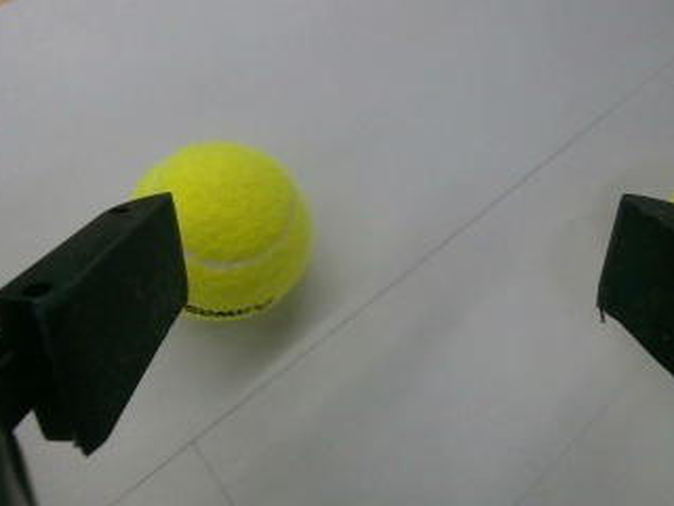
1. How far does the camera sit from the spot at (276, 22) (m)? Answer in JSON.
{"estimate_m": 0.278}
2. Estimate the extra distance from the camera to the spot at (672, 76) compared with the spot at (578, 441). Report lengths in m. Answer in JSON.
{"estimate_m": 0.088}
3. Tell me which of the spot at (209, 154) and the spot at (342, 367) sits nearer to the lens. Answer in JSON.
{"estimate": "spot at (209, 154)"}
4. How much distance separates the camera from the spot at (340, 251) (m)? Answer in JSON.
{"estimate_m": 0.205}
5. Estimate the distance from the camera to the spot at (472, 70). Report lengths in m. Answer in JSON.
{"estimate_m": 0.258}
